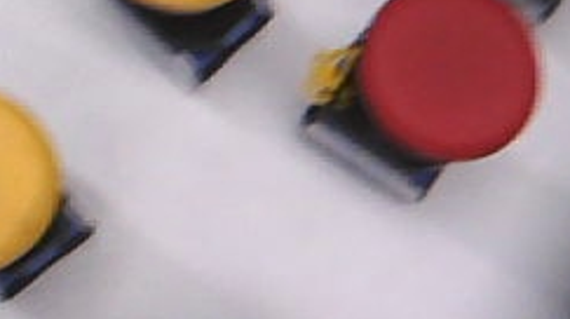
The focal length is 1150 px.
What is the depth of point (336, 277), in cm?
30.0
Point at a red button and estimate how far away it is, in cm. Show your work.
Position in the image: (446, 73)
Opposite edges: (368, 31), (532, 113)
Apparent span = √((532 − 368)² + (113 − 31)²) = 183 px
True span ≈ 3.7 cm
Distance from the camera = focal length × true span / apparent span = 1150 × 3.7 / 183 = 23.3 cm
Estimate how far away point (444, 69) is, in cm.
23.3
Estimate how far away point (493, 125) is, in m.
0.23
